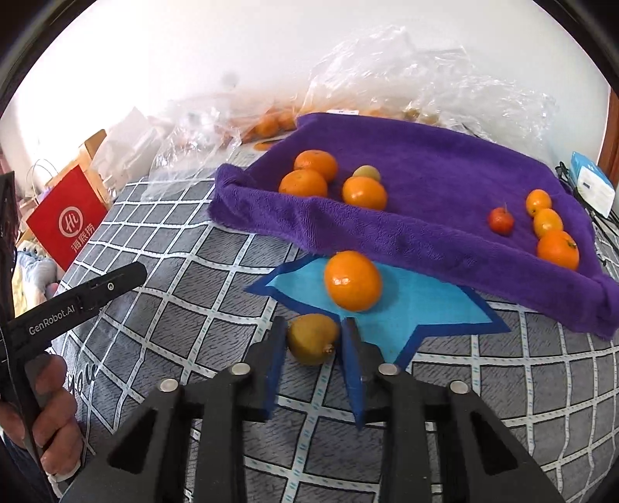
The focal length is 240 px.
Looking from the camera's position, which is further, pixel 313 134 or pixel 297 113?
pixel 297 113

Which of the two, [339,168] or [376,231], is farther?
[339,168]

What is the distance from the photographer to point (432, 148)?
24.5 centimetres

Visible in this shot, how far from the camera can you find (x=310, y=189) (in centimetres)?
17.5

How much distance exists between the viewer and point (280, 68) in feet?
1.11

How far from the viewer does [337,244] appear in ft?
0.51

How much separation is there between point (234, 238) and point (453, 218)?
0.18 metres

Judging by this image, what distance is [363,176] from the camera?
175 mm

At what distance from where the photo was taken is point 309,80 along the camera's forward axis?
1.014 ft

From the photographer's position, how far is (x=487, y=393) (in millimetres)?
90

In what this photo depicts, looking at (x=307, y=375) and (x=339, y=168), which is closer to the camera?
(x=307, y=375)

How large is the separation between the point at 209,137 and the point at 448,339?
0.36 metres

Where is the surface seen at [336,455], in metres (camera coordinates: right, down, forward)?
(0.011, 0.090, 0.085)

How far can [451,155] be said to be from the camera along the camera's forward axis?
23.8 centimetres

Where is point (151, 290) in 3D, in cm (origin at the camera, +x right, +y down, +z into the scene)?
(-13.2, 2.2, 16.0)

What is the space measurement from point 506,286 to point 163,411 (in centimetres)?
18.5

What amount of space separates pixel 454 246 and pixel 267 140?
12.91 inches

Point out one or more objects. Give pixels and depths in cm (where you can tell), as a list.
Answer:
- small red fruit (501, 220): 14.7 cm
- white-blue box (592, 185)
- small yellow-brown fruit (312, 338): 10.5 cm
- loose orange (352, 281): 12.3 cm
- greenish fruit (367, 171): 19.0 cm
- purple towel (425, 216)
